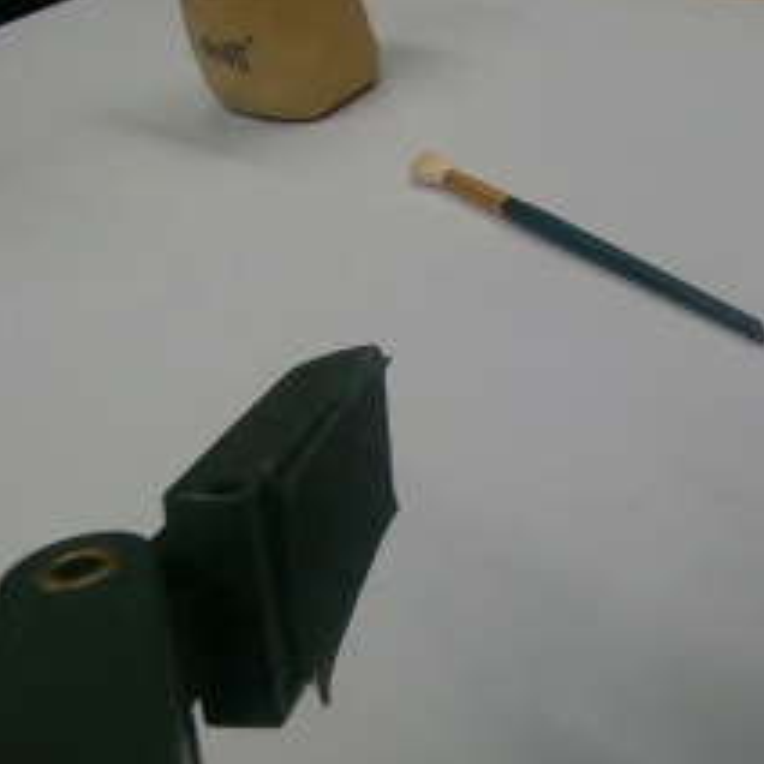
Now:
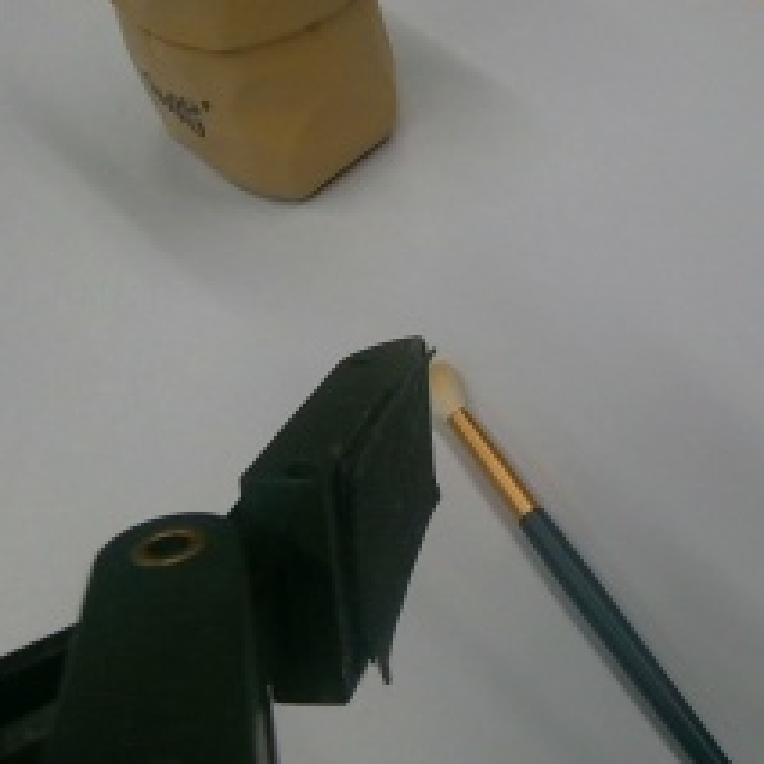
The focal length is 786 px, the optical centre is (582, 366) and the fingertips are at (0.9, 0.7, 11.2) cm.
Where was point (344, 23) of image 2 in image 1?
out of view
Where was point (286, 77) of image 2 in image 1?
[303, 11]
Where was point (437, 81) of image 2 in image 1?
[408, 55]
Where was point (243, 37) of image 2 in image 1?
out of view
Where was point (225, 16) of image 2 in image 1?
out of view
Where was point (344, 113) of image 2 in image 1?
[343, 49]
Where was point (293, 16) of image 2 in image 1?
out of view
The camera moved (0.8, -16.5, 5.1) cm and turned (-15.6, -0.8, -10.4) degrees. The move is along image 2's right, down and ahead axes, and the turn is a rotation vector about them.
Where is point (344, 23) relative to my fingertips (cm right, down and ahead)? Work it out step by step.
In image 1: out of view, so can't triangulate
Estimated depth ≈ 22.2 cm
Right of the camera = (x - centre x) · depth / focal length = (344 - 582) · 22.2 / 786 = -6.7 cm
Down from the camera = (y - centre y) · depth / focal length = (23 - 366) · 22.2 / 786 = -9.7 cm
From the fingertips = (right, down, depth) - fingertips = (-6.7, -9.7, 22.2) - (0.9, 0.7, 11.2) = (-7.6, -10.4, 11.0) cm
Between the fingers? no
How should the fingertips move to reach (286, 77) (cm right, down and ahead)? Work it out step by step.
In image 1: (303, 11)
Lens distortion: small
Corrected for the turn = (303, 11) rotated by (15.6, 0.8, 10.4) degrees = (365, -345)
Shift in y = -345 - 77 = -422 px
Pixels from centre = -345 - 366 = -711 px
Depth = (focal length · move down - pixels from centre · move ahead) / shift = (786 · (-16.5) - (-711) · 5.1) / (-422) = (-12969 - (-3626.1)) / (-422) = -9342.9 / (-422) = 22.1 cm
Right of the camera = (x - centre x) · depth / focal length = (286 - 582) · 22.1 / 786 = -8.3 cm
Down from the camera = (y - centre y) · depth / focal length = (77 - 366) · 22.1 / 786 = -8.1 cm
From the fingertips = (right, down, depth) - fingertips = (-8.3, -8.1, 22.1) - (0.9, 0.7, 11.2) = (-9.2, -8.8, 10.9) cm
Between the fingers? no
